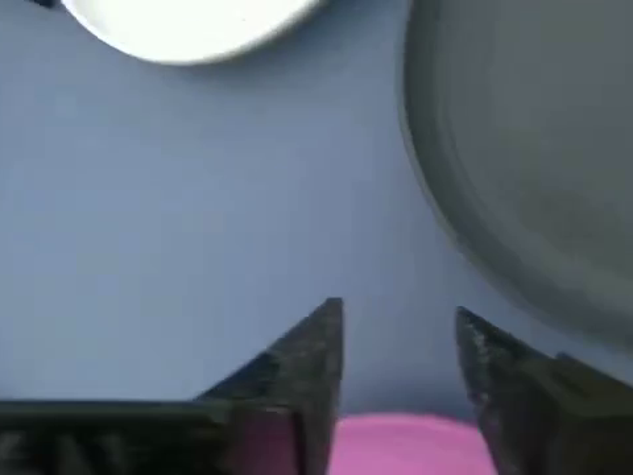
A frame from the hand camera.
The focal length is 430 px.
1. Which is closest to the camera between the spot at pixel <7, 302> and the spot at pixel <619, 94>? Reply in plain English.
The spot at pixel <619, 94>, by the look of it.
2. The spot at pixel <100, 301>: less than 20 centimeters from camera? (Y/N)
N
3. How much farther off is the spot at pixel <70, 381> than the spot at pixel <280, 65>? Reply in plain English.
Roughly 7.6 centimeters.
